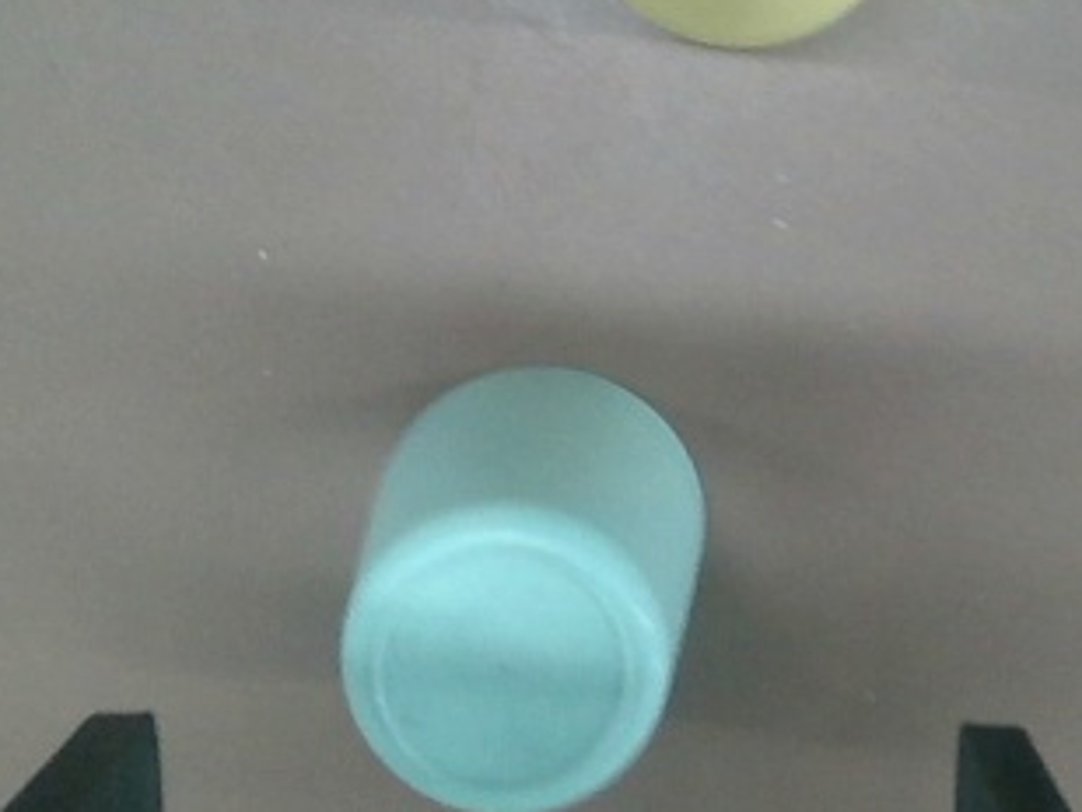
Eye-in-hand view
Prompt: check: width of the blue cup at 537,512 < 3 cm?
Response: No

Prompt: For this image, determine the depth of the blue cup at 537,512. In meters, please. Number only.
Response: 0.232

